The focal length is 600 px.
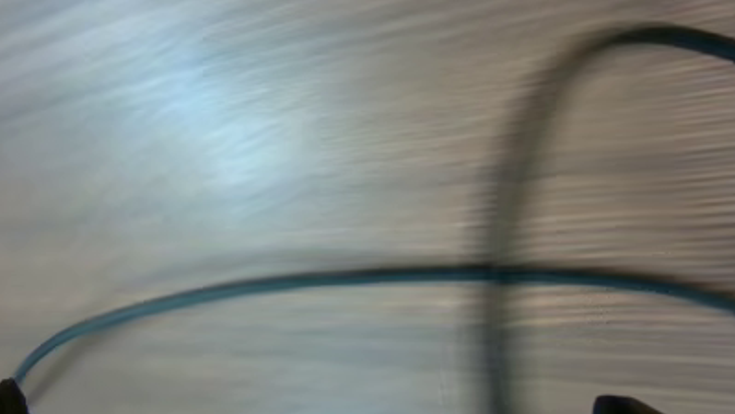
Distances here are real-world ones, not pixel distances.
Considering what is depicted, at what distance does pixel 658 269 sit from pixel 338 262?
11.2 centimetres

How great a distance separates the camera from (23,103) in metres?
0.286

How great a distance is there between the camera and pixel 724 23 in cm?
18.1

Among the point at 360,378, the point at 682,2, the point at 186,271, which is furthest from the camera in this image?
the point at 186,271

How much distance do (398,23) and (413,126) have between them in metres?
0.037

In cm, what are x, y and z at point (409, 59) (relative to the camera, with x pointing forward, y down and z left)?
(21.4, -5.2, -1.5)

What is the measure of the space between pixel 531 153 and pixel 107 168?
0.621ft

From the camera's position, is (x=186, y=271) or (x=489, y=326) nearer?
(x=489, y=326)

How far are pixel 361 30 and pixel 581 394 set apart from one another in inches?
5.92

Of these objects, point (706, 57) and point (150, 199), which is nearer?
point (706, 57)

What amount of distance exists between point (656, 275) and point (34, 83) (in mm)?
282

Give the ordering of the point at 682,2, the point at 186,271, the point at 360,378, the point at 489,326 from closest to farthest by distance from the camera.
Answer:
the point at 682,2 < the point at 489,326 < the point at 360,378 < the point at 186,271

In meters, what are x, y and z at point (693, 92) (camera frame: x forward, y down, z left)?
(0.186, -0.034, -0.097)

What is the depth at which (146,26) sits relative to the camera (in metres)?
0.251

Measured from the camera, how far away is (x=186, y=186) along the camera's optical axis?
0.846 feet

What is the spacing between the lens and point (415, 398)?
0.776 ft

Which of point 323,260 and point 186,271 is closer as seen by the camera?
point 323,260

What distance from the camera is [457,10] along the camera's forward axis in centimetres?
20.5

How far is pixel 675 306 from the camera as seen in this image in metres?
0.199

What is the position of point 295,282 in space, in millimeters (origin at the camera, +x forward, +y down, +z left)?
(247, 31, 30)

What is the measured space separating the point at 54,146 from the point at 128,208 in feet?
0.175

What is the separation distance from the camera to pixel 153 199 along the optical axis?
0.266 m

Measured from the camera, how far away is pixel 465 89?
0.209 metres
